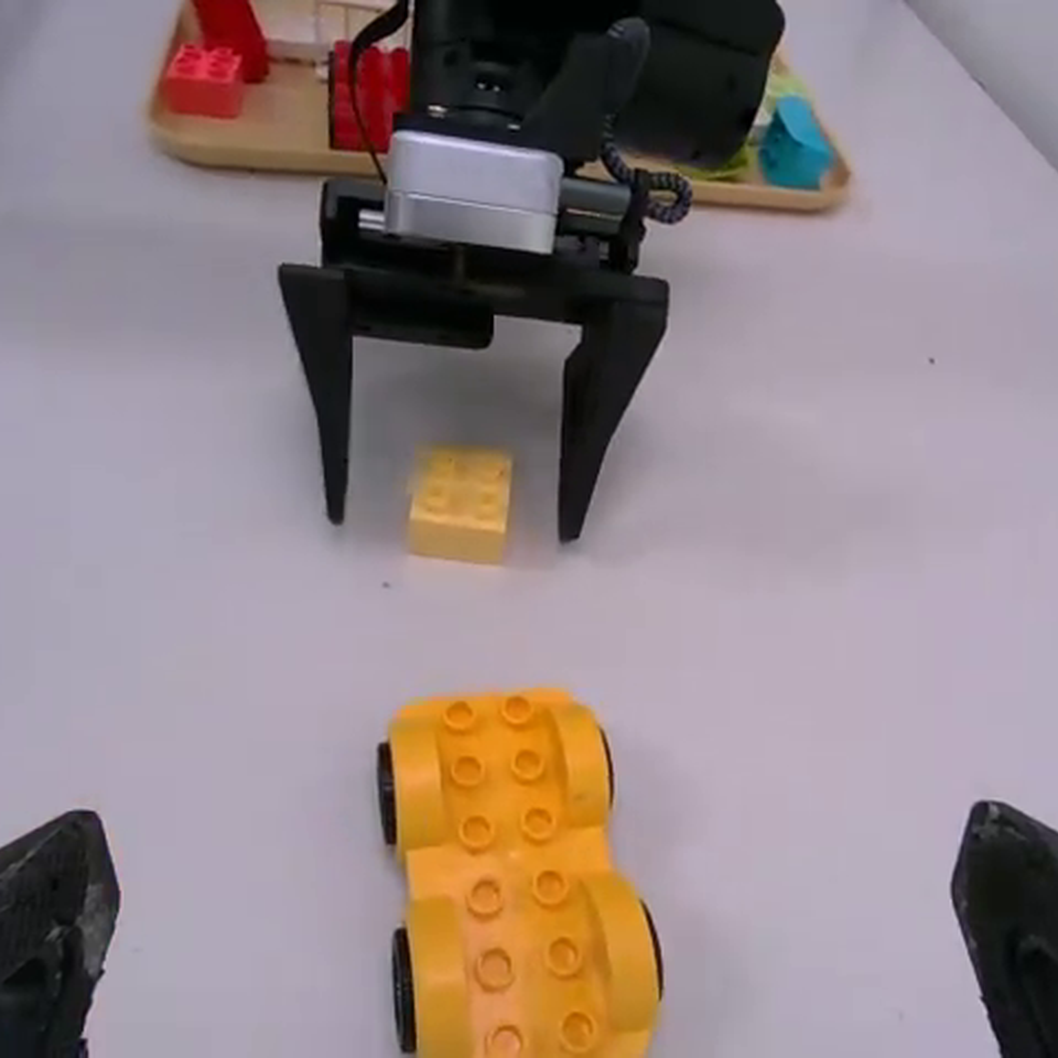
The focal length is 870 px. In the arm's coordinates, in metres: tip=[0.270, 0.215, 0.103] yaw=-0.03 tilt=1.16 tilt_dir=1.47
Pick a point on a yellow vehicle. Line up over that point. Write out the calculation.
Yellow vehicle: at (525, 953)
Where the gripper would land: (452, 1052)
Offset right in the picture ≈ 0.017 m
Offset up in the picture ≈ 0.023 m
Picture right, in the arm's axes = (cos(yaw), sin(yaw)) = (cos(-0.03), sin(-0.03)) = (1.000, -0.030)
Picture up, in the arm's axes = (-sin(yaw), cos(yaw)) = (0.030, 1.000)
Move = offset right × picture right + offset up × picture up = 0.017 × (1.000, -0.030) + 0.023 × (0.030, 1.000) = (0.018, 0.022) m
Goal = tip + move = (0.270, 0.215) + (0.018, 0.022) = (0.288, 0.237) m
Length of the move = √(0.018² + 0.022²) = 0.028 m
Lined up already (within 0.02 m)? 0.028 ≥ 0.02, so no
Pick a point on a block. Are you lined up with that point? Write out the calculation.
Block: at (457, 519)
Where the gripper would land: (452, 1052)
Offset right in the picture ≈ -0.007 m
Offset up in the picture ≈ 0.158 m
Picture right, in the arm's axes = (cos(yaw), sin(yaw)) = (cos(-0.03), sin(-0.03)) = (1.000, -0.030)
Picture up, in the arm's axes = (-sin(yaw), cos(yaw)) = (0.030, 1.000)
Move = offset right × picture right + offset up × picture up = -0.007 × (1.000, -0.030) + 0.158 × (0.030, 1.000) = (-0.002, 0.158) m
Goal = tip + move = (0.270, 0.215) + (-0.002, 0.158) = (0.268, 0.373) m
Length of the move = √((-0.002)² + 0.158²) = 0.158 m
Lined up (within 0.02 m)? 0.158 ≥ 0.02, so no
